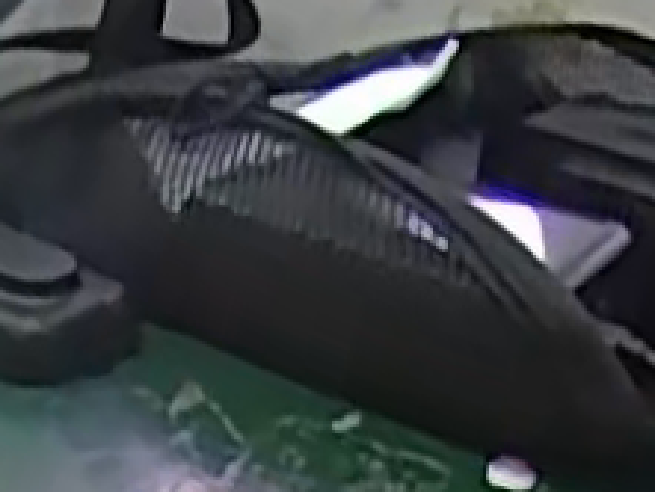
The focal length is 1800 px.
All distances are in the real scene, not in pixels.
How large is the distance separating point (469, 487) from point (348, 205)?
0.291 ft

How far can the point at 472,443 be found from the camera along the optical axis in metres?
0.510

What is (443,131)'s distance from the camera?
57.1 centimetres

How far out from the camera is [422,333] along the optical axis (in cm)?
49.7

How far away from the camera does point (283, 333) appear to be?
0.535 meters

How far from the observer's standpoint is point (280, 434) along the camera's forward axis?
0.512 meters

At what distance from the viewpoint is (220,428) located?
51.1 centimetres

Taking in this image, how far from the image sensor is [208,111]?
1.884 feet

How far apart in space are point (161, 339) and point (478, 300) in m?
0.118

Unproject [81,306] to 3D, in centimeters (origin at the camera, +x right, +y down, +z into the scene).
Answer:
(-7.3, 1.8, 53.7)

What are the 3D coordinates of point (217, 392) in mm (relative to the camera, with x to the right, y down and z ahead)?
(-32, 43, 530)

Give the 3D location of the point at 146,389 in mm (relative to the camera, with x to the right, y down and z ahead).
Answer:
(-54, 43, 532)

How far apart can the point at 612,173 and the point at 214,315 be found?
127 mm

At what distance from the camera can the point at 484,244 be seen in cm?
49.5

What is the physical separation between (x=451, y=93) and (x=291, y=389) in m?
0.126

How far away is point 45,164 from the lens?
60.1 centimetres

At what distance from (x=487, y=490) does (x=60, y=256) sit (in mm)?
146
